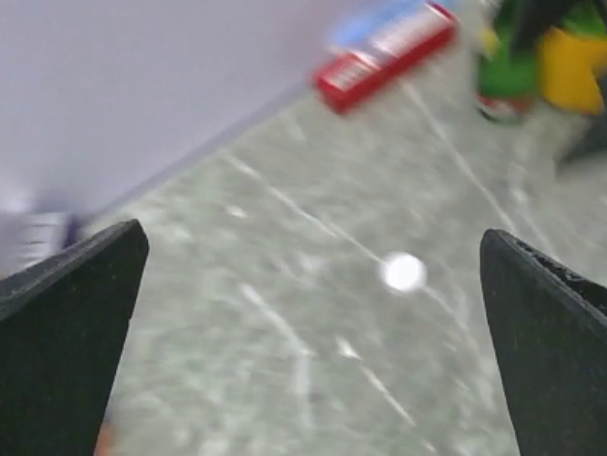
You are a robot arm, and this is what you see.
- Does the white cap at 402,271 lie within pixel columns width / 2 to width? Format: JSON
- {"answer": "yes"}
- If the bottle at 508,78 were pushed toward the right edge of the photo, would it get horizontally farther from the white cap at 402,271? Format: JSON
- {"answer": "yes"}
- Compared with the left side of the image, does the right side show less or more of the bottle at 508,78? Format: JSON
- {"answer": "more"}
